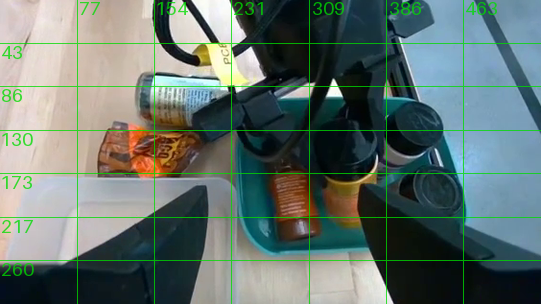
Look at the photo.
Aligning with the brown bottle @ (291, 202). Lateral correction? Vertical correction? right 2.9 centimetres and down 10.1 centimetres
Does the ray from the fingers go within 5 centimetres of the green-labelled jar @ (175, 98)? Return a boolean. false
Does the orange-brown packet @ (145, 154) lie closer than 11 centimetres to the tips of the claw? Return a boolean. false
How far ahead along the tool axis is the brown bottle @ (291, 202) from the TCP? approx. 17.3 centimetres
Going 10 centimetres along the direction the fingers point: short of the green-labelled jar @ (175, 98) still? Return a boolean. true
